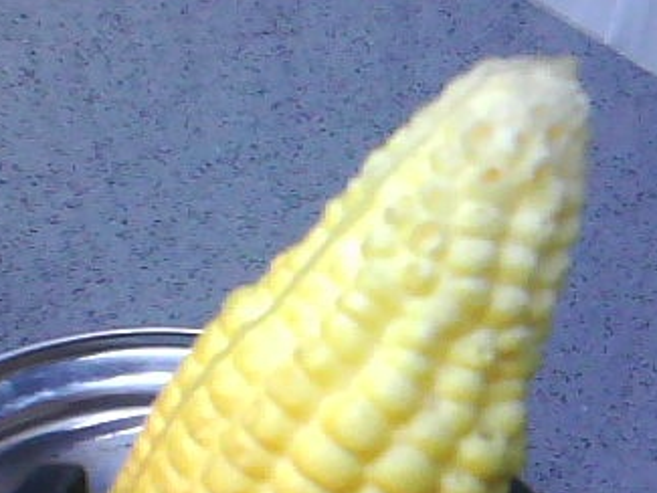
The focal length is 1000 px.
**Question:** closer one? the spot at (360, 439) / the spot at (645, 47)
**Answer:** the spot at (360, 439)

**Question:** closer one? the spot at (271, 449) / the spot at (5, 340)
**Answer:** the spot at (271, 449)

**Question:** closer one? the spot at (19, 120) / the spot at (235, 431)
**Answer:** the spot at (235, 431)

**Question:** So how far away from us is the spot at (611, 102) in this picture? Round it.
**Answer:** 56 cm

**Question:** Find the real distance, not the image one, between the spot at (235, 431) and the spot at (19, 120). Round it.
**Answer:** 49 cm

